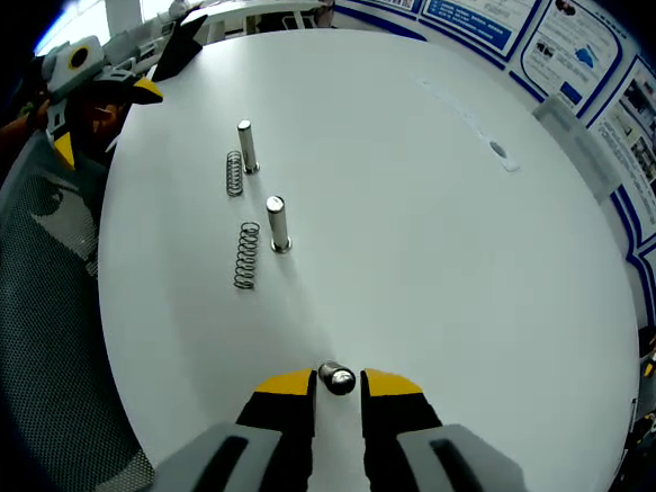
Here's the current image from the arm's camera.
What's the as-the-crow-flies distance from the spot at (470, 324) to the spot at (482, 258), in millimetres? I get 74 millimetres.
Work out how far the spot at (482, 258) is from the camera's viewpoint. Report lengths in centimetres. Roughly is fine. 21 centimetres from the camera.
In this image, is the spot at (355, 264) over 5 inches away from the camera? yes
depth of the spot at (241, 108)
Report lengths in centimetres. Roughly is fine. It's roughly 27 centimetres from the lens.
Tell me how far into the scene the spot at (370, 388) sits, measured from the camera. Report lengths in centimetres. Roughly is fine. The camera is 8 centimetres from the spot at (370, 388).
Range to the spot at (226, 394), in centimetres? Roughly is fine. It's 14 centimetres away.
